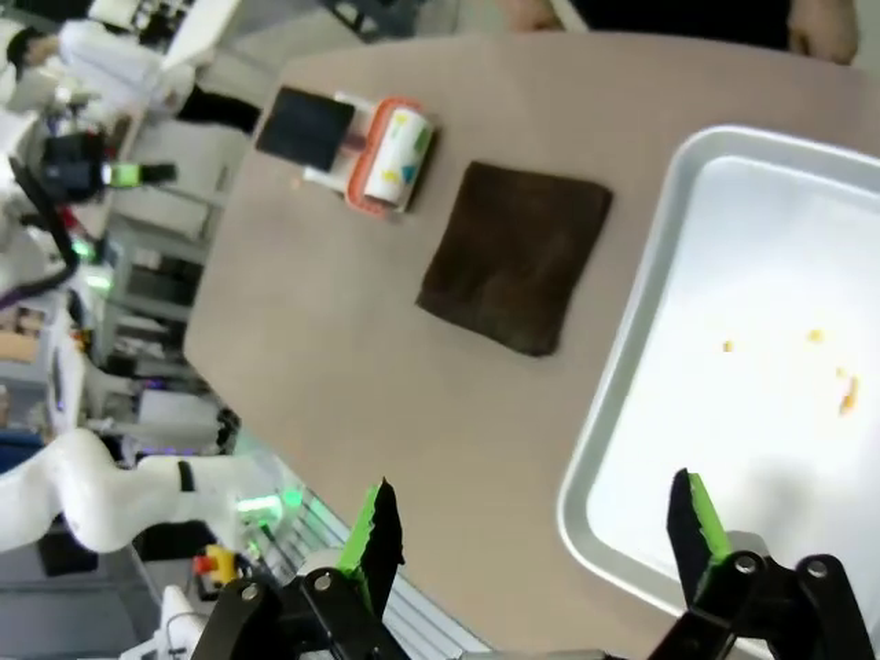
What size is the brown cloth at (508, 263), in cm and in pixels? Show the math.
True span: about 15.4 cm
Opposite edges: (482, 333), (542, 175)
Span in the image = sqrt((542 - 482)^2 + (333 - 175)^2) = 169 px
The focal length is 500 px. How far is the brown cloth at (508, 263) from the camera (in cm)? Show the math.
Depth = focal length * true span / span in the image = 500 * 15.4 / 169 = 45.6 cm
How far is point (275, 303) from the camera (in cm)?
67.9
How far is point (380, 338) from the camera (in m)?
0.537
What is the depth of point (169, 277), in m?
2.179
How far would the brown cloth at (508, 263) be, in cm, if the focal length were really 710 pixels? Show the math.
Depth = focal length * true span / span in the image = 710 * 15.4 / 169 = 64.7 cm
